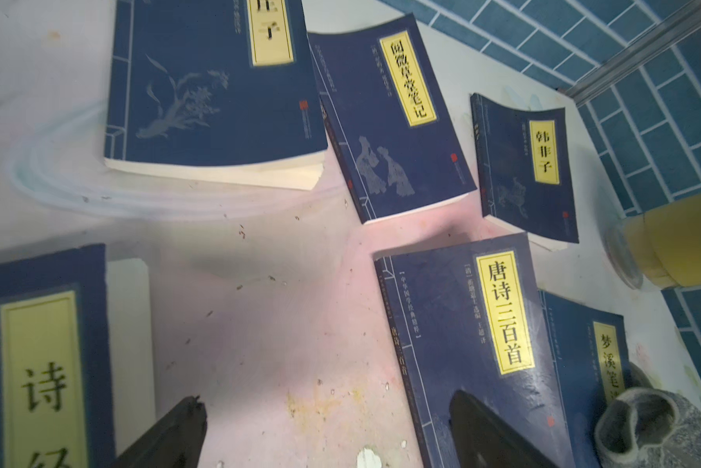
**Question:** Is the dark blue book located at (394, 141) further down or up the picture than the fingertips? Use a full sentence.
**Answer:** The dark blue book located at (394, 141) is further up in the picture.

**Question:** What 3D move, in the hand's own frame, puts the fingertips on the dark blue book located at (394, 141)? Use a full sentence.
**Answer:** It's 2.5 inches right, 2.4 inches up and 7.8 inches forward in the gripper's frame.

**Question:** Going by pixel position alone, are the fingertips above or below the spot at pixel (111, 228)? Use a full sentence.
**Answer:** In the camera image, the fingertips are below the spot at pixel (111, 228).

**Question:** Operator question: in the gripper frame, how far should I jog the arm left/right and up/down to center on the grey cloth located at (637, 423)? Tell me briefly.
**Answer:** Move 11.3 inches right and 6.1 inches down.

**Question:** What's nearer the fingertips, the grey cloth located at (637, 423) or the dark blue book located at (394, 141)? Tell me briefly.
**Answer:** The dark blue book.

